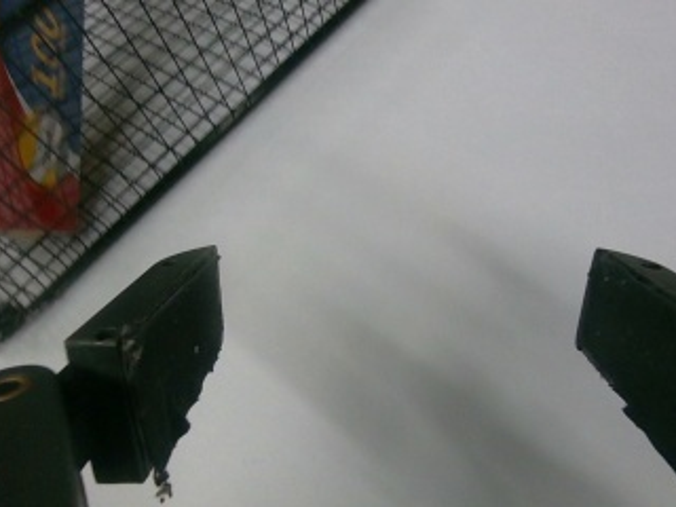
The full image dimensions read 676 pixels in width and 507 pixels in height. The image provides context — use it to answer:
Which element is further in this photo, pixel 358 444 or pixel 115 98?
pixel 115 98

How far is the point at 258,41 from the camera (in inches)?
10.63

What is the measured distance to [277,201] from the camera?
23.0 centimetres

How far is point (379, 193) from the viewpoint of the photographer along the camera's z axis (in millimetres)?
223

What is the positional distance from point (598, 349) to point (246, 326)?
0.485 feet

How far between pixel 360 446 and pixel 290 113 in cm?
17.5

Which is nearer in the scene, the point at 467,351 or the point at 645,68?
the point at 467,351

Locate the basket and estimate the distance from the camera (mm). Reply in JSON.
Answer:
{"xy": [119, 117], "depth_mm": 270}

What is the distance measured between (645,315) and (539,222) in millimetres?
136

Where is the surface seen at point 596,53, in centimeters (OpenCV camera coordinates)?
(14.0, -10.8, 24.2)

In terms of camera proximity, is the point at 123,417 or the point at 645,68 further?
the point at 645,68

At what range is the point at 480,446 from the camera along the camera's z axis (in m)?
0.17

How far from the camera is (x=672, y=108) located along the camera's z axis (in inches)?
8.64

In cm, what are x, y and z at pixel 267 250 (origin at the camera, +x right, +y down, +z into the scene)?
(-3.3, -0.1, 21.8)

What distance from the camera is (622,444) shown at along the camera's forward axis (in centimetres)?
16.0

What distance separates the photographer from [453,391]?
0.18 m

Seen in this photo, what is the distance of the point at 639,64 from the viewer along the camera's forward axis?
23.5 centimetres

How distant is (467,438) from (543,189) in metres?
0.12
